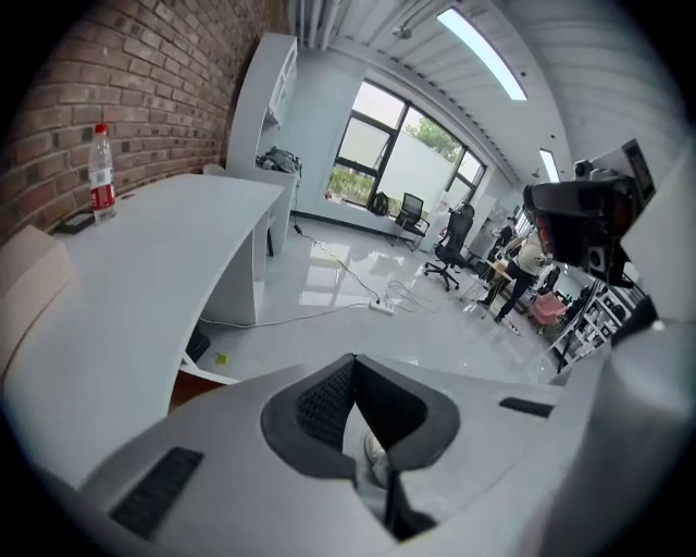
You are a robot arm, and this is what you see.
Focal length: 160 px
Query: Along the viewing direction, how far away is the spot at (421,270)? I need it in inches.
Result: Roughly 100.2 in
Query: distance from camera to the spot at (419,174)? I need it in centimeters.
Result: Roughly 297.8 cm
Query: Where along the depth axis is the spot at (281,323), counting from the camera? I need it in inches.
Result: Roughly 38.4 in
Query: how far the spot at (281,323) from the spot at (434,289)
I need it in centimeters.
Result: Roughly 197.0 cm
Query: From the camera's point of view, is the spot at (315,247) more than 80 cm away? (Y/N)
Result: Y
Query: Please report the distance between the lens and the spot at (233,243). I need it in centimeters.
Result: Roughly 27.3 cm
